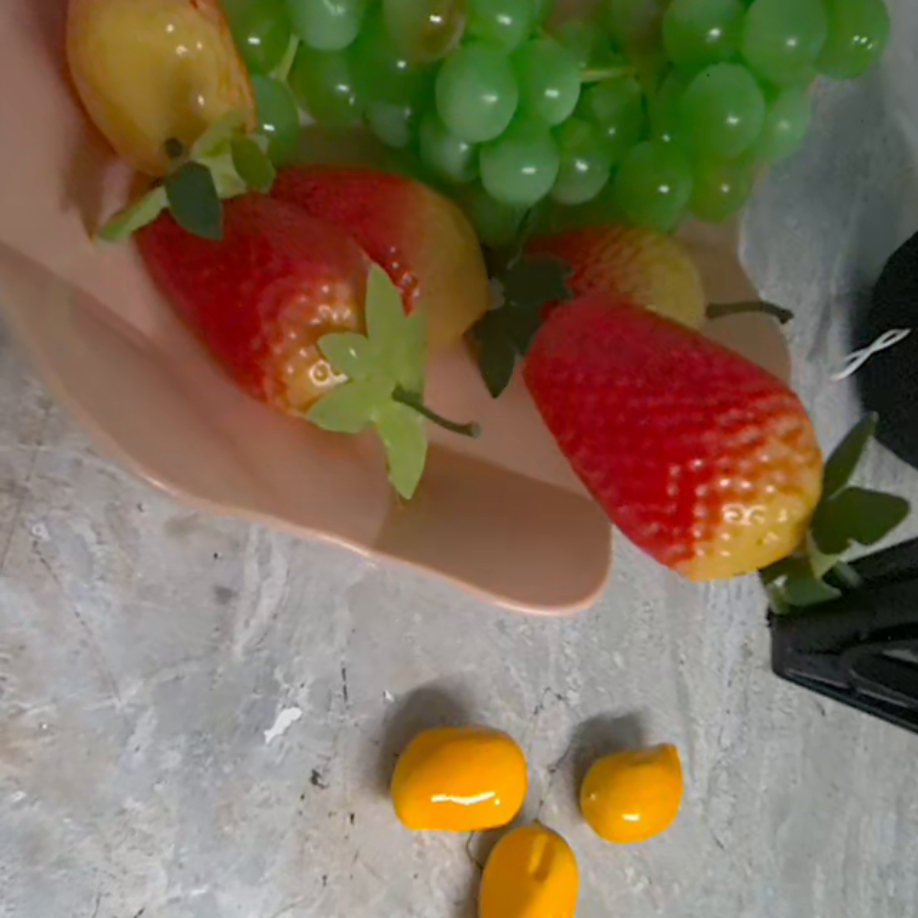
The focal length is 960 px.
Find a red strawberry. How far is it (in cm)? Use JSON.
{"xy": [685, 437], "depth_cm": 17.3}
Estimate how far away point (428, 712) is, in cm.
26.0
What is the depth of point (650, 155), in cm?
23.2
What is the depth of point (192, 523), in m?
0.221
